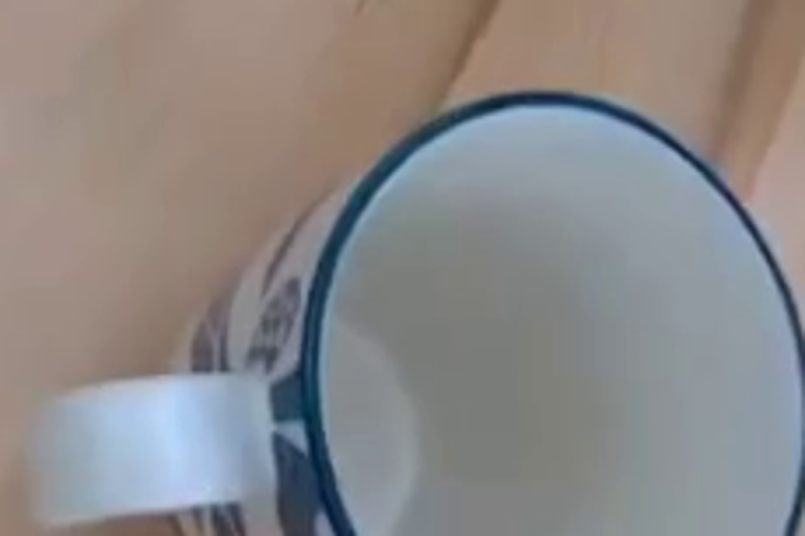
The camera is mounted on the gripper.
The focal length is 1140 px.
Query: From where this photo was taken, how far away is the white mug?
Result: Roughly 24.9 centimeters.
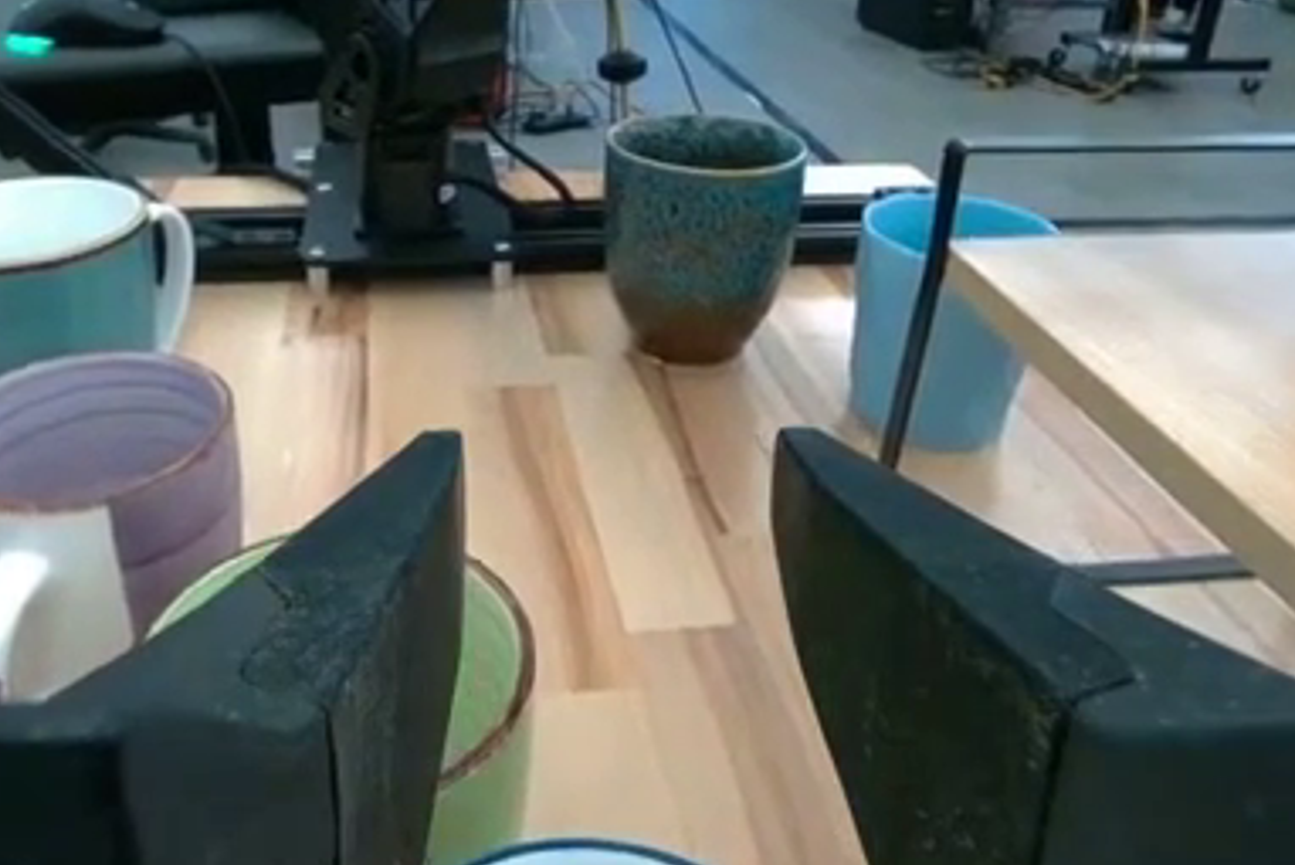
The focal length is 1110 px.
Query: From where this photo was taken, how far away is the dark mug at (676, 235)?
Result: Roughly 53.0 centimeters.
